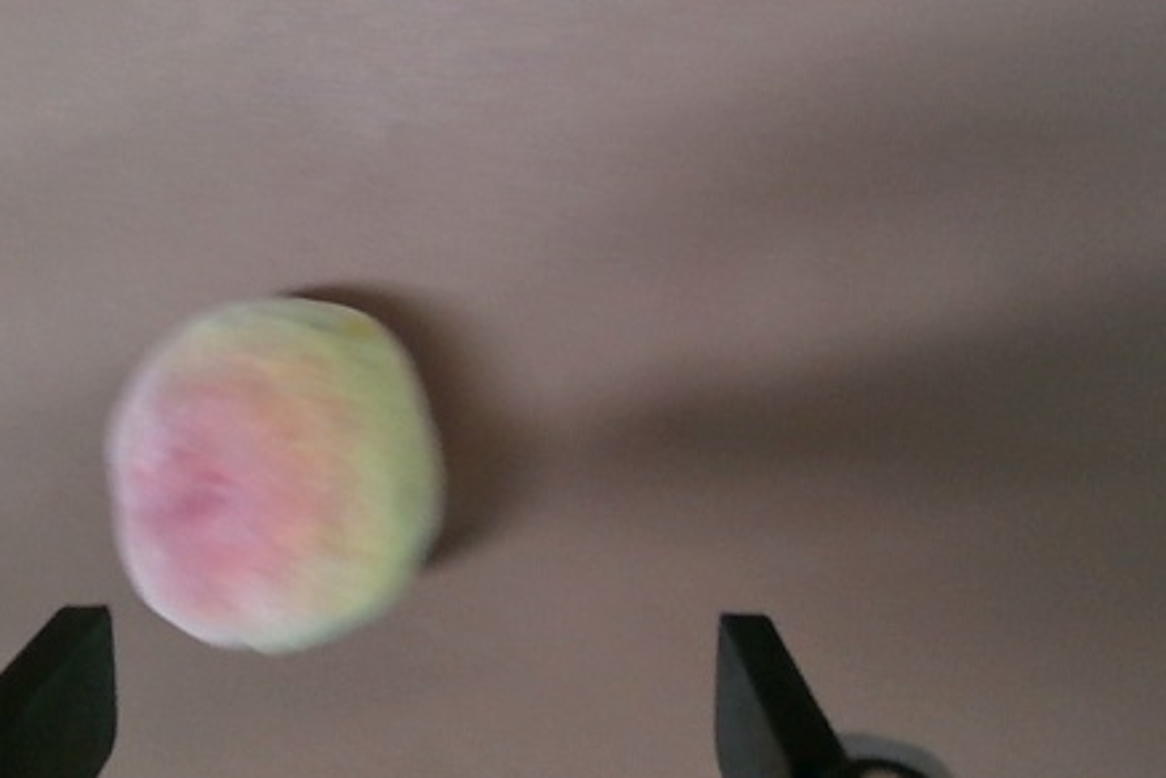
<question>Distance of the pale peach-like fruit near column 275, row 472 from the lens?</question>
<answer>About 8 inches</answer>
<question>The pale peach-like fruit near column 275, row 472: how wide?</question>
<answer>About 3 inches</answer>
